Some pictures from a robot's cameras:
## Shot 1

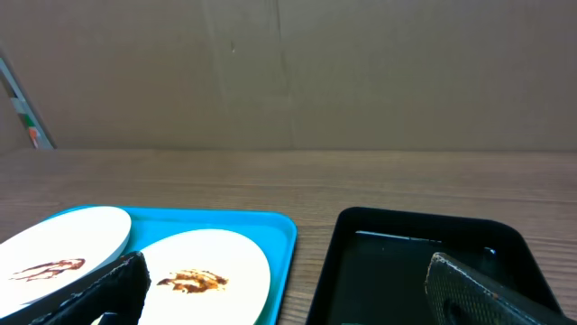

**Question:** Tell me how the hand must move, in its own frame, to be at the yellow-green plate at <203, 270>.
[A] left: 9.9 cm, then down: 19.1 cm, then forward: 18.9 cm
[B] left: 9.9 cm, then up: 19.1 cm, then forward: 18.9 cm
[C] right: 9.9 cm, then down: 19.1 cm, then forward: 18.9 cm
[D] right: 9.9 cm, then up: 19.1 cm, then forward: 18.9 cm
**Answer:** [A] left: 9.9 cm, then down: 19.1 cm, then forward: 18.9 cm

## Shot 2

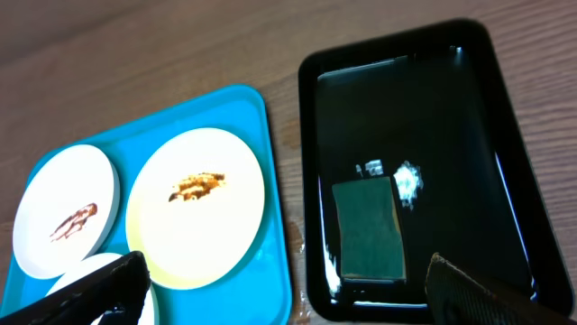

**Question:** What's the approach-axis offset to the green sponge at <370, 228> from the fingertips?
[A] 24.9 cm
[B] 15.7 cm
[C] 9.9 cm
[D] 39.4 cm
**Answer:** [B] 15.7 cm

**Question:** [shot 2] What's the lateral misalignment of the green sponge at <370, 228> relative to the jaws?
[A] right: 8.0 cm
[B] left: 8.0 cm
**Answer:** [A] right: 8.0 cm

